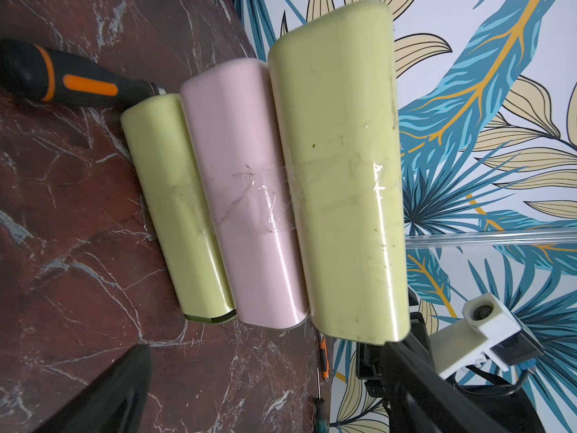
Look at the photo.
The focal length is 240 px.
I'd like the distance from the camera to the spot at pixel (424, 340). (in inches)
10.1 in.

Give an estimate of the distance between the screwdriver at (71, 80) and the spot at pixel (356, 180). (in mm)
204 mm.

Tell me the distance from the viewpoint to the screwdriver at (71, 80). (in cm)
15.6 cm.

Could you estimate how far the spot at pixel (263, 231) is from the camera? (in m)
0.180 m.

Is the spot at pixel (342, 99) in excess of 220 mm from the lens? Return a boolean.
False

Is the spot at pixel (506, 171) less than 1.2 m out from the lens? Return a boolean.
True

